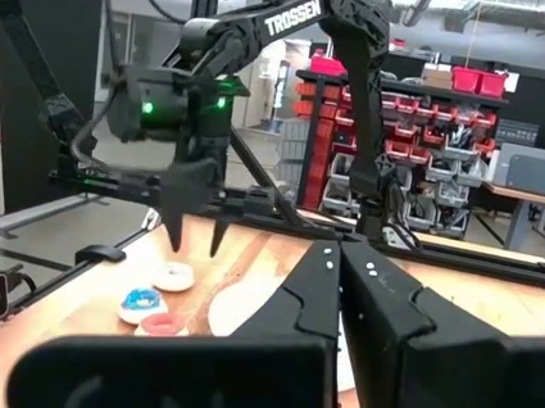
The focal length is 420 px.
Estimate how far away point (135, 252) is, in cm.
59.3
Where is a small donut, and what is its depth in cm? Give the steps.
Location: (173, 275)
Edges: (154, 277), (194, 277)
Size in pixels = 194 - 154 = 40 px
True size ≈ 4.8 cm
Depth = focal length * true size / size in pixels = 420 * 4.8 / 40 = 50.4 cm
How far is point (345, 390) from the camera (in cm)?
37.0
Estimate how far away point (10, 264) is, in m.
2.114
